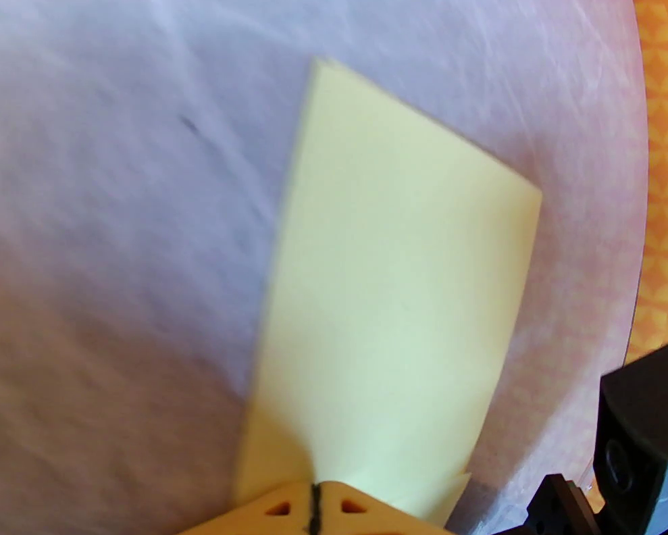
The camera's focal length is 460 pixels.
Work out how far pixel (196, 227) is from pixel (582, 102). Give it in centimetres. Return JSON. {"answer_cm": 21.2}
Distance of pixel (330, 366) from the lens? Give it in centimetres. Return JSON. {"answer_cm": 9.1}
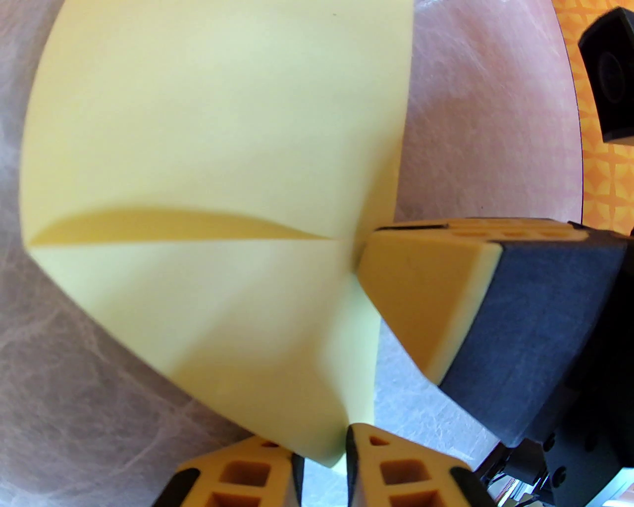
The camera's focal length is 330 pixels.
Work out how far pixel (554, 349) is from pixel (524, 461). Give it in centimetres. Return JSON. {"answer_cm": 36.5}
Distance of pixel (101, 331) from the lens? Give it in centimetres. Return JSON. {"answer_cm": 5.7}
